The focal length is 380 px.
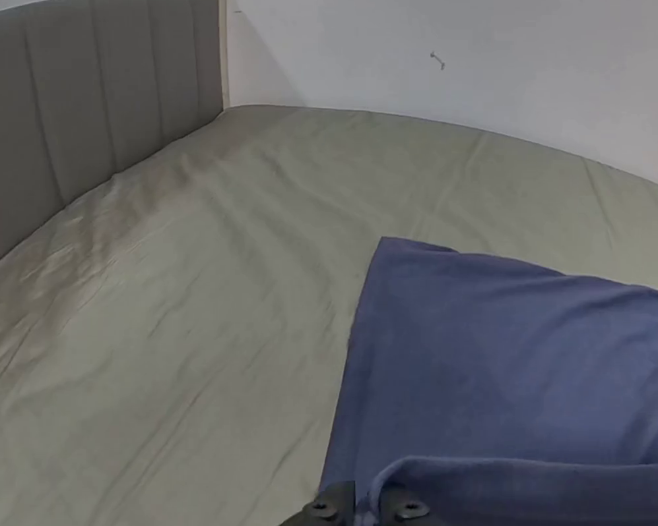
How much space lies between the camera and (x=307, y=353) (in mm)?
292

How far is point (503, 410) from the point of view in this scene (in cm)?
24.3

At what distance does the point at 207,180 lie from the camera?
0.58 meters

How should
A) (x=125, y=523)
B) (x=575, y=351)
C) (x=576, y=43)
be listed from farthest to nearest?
1. (x=576, y=43)
2. (x=575, y=351)
3. (x=125, y=523)

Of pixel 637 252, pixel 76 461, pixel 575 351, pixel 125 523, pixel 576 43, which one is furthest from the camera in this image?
pixel 576 43

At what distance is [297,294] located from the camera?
35.1cm

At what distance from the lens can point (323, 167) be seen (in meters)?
0.62

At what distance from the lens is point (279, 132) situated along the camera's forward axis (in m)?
0.80

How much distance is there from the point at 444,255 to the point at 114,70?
0.67 m

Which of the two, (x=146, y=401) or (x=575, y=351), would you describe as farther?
(x=575, y=351)

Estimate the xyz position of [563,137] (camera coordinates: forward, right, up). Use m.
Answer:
(0.892, 0.646, 0.383)

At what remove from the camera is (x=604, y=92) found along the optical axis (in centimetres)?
78.2

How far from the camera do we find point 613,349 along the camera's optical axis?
11.45 inches

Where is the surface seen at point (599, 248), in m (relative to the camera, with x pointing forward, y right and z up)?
(0.454, 0.392, 0.036)

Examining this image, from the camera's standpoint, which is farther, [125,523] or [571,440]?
[571,440]

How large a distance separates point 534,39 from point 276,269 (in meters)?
0.92

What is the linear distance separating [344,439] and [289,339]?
0.334 ft

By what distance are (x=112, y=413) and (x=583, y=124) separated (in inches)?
46.50

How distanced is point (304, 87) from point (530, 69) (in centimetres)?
61.7

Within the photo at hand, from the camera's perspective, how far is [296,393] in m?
0.26

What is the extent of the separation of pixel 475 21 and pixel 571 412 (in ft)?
3.13

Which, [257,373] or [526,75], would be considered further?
[526,75]

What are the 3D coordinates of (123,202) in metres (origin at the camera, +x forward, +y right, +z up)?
(0.532, -0.320, 0.104)
